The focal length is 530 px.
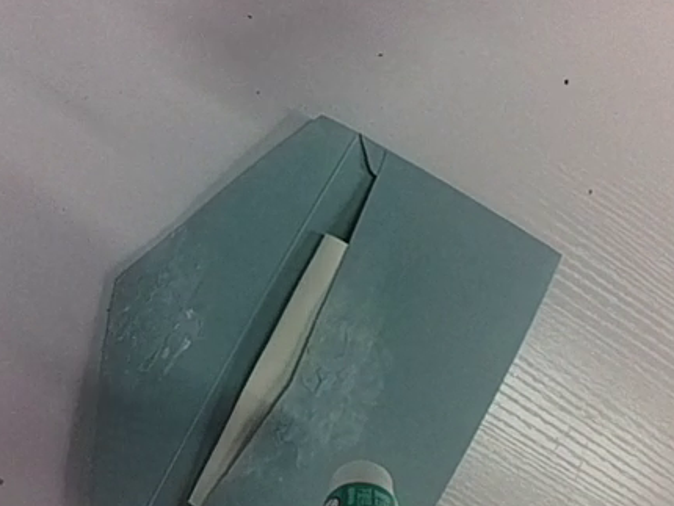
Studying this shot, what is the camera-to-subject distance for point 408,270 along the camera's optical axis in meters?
0.231

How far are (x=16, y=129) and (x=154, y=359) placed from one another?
0.143 m

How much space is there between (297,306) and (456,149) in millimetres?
104

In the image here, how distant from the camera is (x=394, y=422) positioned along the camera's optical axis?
0.219m

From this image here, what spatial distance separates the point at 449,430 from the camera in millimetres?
220

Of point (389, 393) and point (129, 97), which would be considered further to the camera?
point (129, 97)

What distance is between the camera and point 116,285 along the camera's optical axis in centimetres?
22.7

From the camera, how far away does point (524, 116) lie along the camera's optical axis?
0.817 feet

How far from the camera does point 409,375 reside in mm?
223

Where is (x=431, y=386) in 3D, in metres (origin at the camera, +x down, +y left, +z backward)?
(0.057, -0.041, -0.223)

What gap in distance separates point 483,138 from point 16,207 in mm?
231

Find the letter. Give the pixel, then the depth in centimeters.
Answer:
[275, 368], 22.1 centimeters

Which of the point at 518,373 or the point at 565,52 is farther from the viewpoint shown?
the point at 565,52

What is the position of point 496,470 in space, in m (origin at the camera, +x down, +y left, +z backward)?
(0.097, -0.071, -0.218)

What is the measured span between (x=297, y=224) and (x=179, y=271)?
0.056 metres

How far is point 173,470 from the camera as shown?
21.3 cm

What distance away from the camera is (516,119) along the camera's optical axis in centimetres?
24.8
